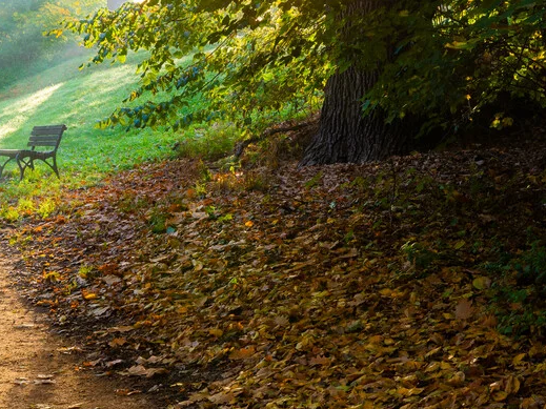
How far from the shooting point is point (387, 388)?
15.0ft

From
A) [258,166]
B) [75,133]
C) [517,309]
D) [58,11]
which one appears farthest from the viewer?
[58,11]

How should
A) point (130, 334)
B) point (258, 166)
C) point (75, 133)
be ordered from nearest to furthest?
1. point (130, 334)
2. point (258, 166)
3. point (75, 133)

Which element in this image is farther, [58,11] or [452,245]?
[58,11]

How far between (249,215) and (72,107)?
15.4 meters

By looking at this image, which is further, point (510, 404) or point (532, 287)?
point (532, 287)

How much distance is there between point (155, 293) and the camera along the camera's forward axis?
22.0 ft

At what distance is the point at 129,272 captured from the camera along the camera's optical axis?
24.1 feet

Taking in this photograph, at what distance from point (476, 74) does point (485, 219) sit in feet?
4.78

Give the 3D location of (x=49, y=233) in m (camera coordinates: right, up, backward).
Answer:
(-2.63, -0.35, -9.13)

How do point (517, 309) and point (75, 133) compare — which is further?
point (75, 133)

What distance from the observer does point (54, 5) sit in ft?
98.2

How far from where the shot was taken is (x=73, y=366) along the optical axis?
553cm

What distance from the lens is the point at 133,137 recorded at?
16410mm

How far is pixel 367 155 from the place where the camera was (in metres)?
8.63

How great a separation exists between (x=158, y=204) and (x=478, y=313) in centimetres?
487

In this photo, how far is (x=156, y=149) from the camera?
14051mm

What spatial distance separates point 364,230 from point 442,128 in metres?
2.46

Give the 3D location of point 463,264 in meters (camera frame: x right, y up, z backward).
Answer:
(1.37, -0.43, -5.86)

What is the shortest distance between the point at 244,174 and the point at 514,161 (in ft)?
9.95

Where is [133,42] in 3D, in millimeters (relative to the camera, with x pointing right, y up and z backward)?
(-1230, 1424, -6756)

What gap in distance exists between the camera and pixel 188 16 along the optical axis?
21.3ft

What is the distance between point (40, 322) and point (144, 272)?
1.12 meters
